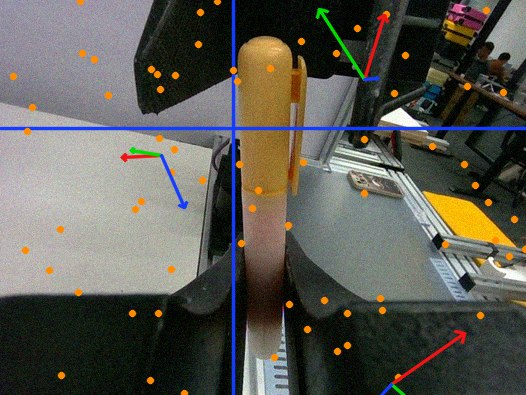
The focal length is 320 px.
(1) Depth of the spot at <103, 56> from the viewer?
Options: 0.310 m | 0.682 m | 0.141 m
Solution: 0.682 m
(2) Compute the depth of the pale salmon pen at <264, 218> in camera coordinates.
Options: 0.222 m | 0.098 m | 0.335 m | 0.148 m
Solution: 0.098 m
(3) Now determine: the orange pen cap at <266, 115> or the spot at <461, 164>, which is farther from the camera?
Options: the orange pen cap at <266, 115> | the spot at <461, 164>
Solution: the spot at <461, 164>
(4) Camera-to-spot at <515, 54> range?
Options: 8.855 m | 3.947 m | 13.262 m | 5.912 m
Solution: 3.947 m
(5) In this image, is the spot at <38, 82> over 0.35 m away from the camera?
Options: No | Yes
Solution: Yes
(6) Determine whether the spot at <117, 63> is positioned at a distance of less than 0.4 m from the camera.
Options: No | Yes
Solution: No
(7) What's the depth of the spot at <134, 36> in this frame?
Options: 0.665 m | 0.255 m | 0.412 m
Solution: 0.665 m
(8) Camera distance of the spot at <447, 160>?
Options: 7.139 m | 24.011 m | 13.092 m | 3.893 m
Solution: 3.893 m
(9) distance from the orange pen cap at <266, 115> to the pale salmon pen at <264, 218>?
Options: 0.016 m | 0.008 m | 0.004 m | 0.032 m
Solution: 0.032 m
